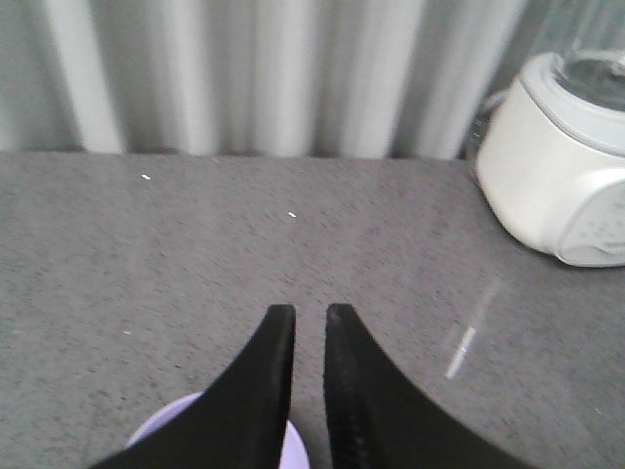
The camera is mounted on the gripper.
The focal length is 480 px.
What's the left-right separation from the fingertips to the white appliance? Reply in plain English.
Maybe 242 mm to the right.

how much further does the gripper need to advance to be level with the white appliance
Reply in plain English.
Roughly 375 mm ahead of the tips.

